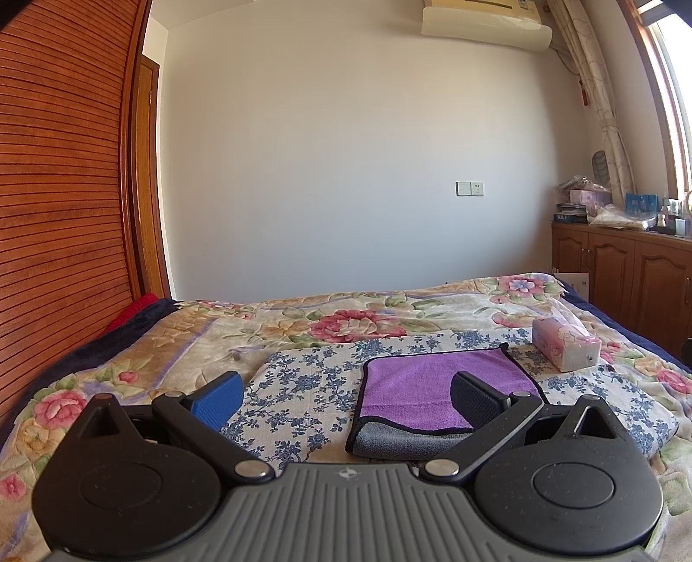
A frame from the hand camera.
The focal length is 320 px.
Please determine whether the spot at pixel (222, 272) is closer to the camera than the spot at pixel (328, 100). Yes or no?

no

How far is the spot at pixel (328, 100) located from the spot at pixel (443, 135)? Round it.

~69 centimetres

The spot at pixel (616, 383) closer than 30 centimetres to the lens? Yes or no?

no

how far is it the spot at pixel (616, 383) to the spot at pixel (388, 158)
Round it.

~162 centimetres

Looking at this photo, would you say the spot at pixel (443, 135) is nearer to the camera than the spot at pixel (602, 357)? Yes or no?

no

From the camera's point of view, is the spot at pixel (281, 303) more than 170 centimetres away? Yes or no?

no

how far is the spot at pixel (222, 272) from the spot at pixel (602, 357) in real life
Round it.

~192 centimetres

